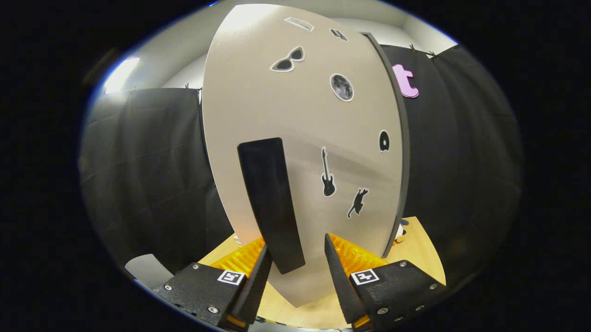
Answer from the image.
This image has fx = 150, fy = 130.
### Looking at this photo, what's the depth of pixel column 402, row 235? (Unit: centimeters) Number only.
52.1

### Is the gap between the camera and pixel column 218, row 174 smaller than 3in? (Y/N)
N

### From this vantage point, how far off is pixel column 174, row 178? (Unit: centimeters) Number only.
74.6

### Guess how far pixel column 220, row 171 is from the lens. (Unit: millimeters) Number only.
107

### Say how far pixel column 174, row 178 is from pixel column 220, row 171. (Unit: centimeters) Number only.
95.7

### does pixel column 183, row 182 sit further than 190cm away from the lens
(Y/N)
N

